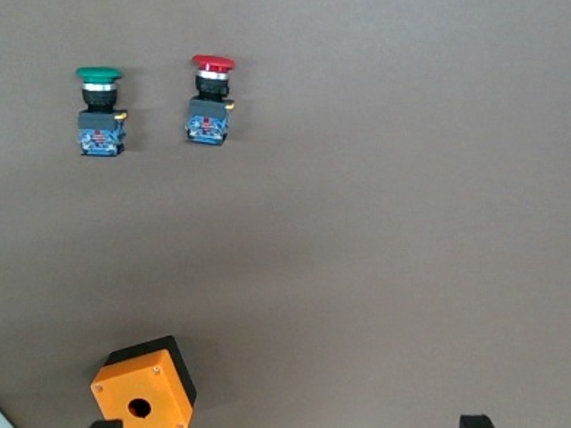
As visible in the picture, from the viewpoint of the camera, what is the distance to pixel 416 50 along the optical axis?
0.530 meters

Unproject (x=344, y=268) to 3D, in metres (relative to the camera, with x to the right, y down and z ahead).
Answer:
(0.062, 0.057, 0.588)

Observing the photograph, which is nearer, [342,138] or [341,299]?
[342,138]

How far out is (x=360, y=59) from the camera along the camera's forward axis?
0.534 meters

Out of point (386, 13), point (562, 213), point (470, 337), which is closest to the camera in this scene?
point (386, 13)

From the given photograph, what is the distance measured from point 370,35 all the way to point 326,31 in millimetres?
41

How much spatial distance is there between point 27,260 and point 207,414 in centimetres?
25.0

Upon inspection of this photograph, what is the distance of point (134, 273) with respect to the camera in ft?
1.944

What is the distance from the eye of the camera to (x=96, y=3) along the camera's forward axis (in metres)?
0.526

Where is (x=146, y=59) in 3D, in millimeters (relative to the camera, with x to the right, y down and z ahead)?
(-128, -143, 538)

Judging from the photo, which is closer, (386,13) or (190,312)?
(386,13)

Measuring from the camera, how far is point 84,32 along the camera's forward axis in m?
0.533

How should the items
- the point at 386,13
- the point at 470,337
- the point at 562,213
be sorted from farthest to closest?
the point at 470,337 > the point at 562,213 > the point at 386,13

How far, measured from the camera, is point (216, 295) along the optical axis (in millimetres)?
598

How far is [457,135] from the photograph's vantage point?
21.65 inches

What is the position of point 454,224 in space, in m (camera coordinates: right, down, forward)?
(0.174, 0.011, 0.573)

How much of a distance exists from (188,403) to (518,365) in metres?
0.362

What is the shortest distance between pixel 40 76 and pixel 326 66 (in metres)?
0.266

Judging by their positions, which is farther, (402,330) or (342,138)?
(402,330)

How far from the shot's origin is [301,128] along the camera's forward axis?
55.1 cm

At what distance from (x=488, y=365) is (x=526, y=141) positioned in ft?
0.824

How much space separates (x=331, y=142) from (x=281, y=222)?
9.4 cm

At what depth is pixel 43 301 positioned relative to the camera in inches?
23.70
